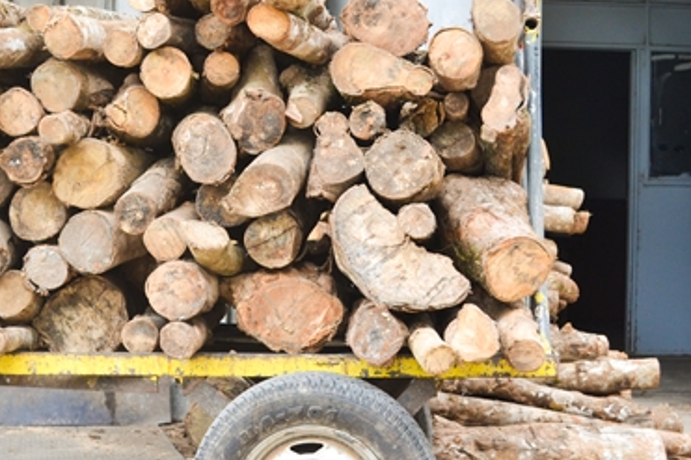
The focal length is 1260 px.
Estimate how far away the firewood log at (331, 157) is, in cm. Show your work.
Endpoints: (342, 113), (330, 201)
Physical size ≈ 31.9 cm
Apparent size = √((342 − 330)² + (201 − 113)²) = 89 px
Depth = focal length × physical size / apparent size = 1260 × 31.9 / 89 = 451.6 cm
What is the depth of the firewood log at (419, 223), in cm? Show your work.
Endpoints: (397, 221), (437, 221)
Physical size ≈ 13.7 cm
Apparent size = 437 − 397 = 40 px
Depth = focal length × physical size / apparent size = 1260 × 13.7 / 40 = 431.6 cm
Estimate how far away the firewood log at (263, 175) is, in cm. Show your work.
Endpoints: (229, 213), (309, 134)
Physical size ≈ 40.2 cm
Apparent size = √((309 − 229)² + (213 − 134)²) = 112 px
Depth = focal length × physical size / apparent size = 1260 × 40.2 / 112 = 452.2 cm
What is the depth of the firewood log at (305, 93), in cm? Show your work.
Endpoints: (302, 65), (302, 129)
Physical size ≈ 24.3 cm
Apparent size = 129 − 65 = 64 px
Depth = focal length × physical size / apparent size = 1260 × 24.3 / 64 = 478.4 cm
